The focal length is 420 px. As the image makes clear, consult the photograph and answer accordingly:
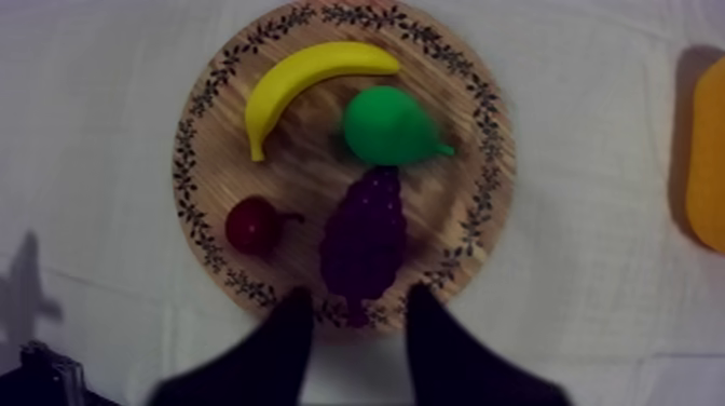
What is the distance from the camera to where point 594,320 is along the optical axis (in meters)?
0.337

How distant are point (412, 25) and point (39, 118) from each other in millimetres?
442

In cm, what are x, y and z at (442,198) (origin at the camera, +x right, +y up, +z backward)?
(5.5, 0.5, -33.2)

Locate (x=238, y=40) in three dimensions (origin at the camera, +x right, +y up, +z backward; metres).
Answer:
(-0.122, 0.148, -0.345)

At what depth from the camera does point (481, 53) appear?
0.335 meters

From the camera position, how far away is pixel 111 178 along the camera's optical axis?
371 mm

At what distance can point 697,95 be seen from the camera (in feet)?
1.035

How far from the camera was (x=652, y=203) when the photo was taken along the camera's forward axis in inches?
12.94

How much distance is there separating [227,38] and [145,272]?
9.52 inches

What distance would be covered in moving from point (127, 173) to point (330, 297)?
239 millimetres

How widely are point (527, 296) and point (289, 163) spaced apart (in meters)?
0.234

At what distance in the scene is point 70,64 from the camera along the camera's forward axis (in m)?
0.375

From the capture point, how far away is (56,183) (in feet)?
1.244

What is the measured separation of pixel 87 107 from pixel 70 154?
0.057 metres

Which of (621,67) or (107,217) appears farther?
(107,217)

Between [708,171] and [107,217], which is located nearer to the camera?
[708,171]

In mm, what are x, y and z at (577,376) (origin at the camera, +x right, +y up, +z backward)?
(192, -162, -339)

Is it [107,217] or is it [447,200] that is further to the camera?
[107,217]

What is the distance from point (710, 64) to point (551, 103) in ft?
0.682

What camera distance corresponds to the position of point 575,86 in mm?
330

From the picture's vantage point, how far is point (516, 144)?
33.6 cm
